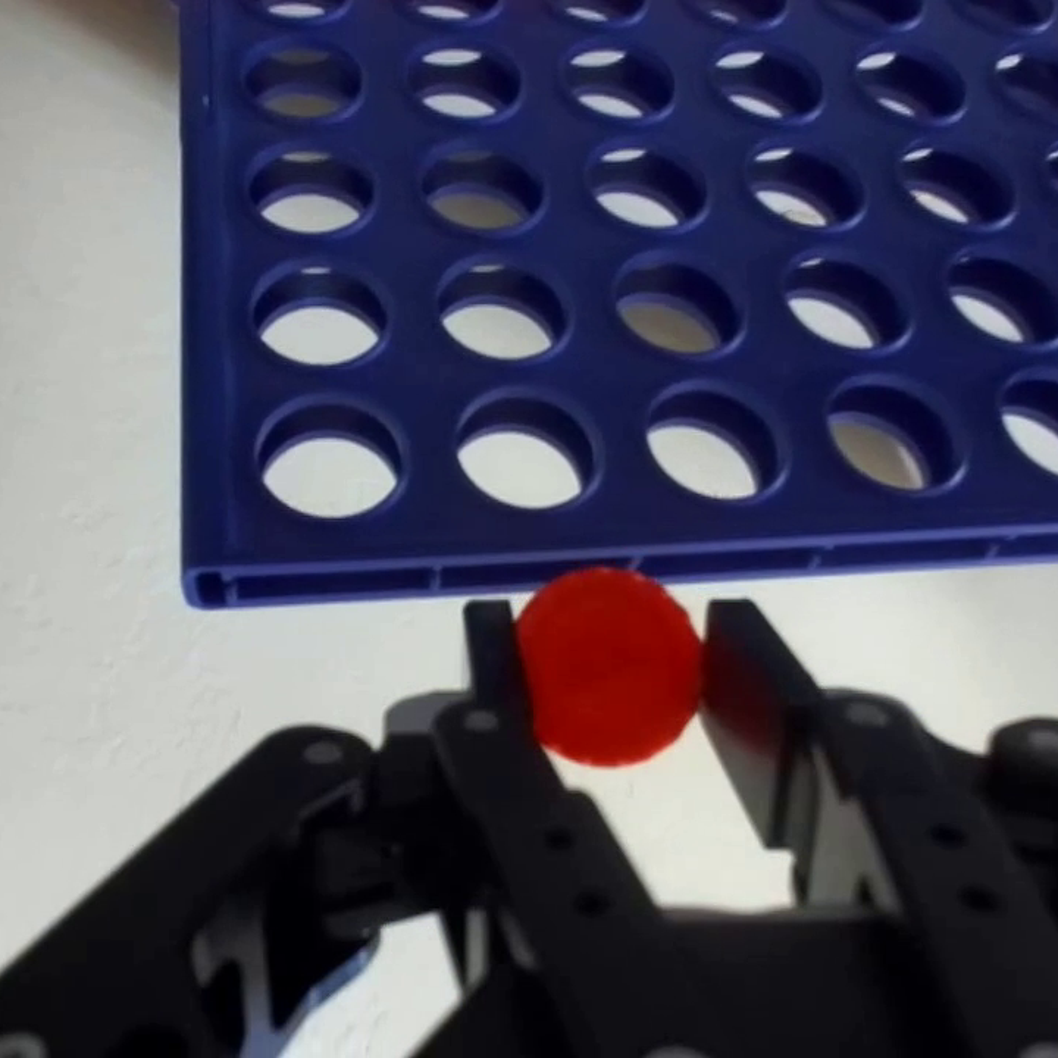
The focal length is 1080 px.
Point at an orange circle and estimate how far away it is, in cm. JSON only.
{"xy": [610, 679], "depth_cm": 16.1}
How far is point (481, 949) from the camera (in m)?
0.105
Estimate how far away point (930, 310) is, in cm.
21.4
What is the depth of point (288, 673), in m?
0.319
